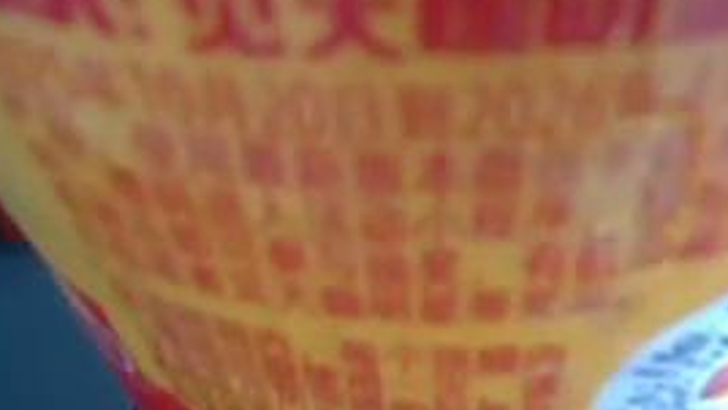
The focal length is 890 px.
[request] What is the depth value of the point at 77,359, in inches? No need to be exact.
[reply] 12 in
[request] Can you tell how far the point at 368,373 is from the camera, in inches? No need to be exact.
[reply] 2 in
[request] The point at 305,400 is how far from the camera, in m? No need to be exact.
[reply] 0.05 m
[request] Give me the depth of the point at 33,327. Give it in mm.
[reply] 301 mm
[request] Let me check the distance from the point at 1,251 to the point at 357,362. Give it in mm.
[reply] 299 mm
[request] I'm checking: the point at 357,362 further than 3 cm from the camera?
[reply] yep
